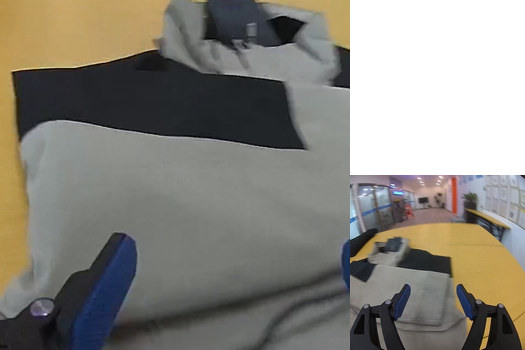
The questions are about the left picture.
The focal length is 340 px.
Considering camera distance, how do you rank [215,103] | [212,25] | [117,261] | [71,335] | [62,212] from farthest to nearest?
[212,25], [215,103], [62,212], [117,261], [71,335]

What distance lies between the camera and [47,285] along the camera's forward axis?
0.573 ft

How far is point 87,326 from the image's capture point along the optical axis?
80 millimetres

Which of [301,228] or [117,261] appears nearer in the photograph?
[117,261]

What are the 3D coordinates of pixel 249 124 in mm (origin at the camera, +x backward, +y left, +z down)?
(-278, -62, -43)

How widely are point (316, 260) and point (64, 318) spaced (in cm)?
17.7

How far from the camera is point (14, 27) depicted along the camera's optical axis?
422mm

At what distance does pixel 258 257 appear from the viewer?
7.98 inches

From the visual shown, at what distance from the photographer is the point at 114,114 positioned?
29.1 cm

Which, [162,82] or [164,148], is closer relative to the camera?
[164,148]

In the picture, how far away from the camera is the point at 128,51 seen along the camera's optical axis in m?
0.395

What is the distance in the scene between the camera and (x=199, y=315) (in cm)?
19.7

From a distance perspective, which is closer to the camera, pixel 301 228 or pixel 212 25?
pixel 301 228

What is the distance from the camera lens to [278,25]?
439 millimetres

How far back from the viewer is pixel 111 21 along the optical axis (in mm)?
447

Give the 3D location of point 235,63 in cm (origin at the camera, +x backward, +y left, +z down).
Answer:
(-36.6, -6.6, -12.6)

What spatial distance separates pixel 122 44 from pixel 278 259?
325 millimetres

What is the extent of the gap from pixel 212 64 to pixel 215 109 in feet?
0.288

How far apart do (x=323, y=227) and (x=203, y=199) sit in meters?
0.087

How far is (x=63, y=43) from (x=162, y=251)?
1.055 ft

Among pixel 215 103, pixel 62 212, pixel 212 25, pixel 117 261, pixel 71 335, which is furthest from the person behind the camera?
pixel 212 25

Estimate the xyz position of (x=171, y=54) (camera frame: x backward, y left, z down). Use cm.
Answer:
(-35.2, 0.6, -12.9)

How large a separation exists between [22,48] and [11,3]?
17.7 centimetres
